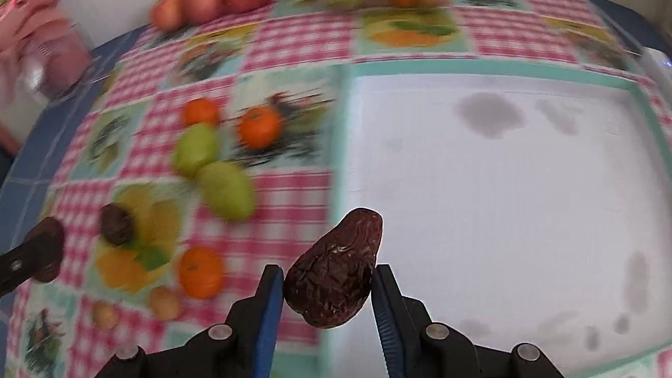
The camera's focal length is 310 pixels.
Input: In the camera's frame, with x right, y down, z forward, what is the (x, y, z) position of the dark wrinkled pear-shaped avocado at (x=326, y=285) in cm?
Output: (0.1, 3.4, 11.1)
